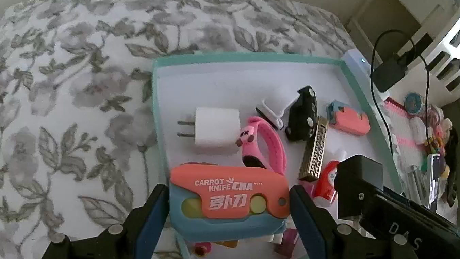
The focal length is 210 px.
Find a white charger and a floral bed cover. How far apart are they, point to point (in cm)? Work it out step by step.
White charger: pixel (216, 128), depth ~ 19.0 cm
Floral bed cover: pixel (58, 104), depth ~ 18.7 cm
Offset across the image ~ 19.4 cm
Depth offset = 19.0 - 18.7 = 0.3 cm
Total distance = sqrt(offset across the image**2 + depth offset**2) = sqrt(19.4**2 + 0.3**2) = 19.4 cm
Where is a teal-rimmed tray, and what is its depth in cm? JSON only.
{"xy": [358, 92], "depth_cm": 28.2}
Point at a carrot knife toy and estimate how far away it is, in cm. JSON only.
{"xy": [229, 200], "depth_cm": 10.5}
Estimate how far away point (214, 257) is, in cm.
16.6
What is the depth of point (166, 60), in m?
0.211
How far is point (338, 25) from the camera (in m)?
0.423
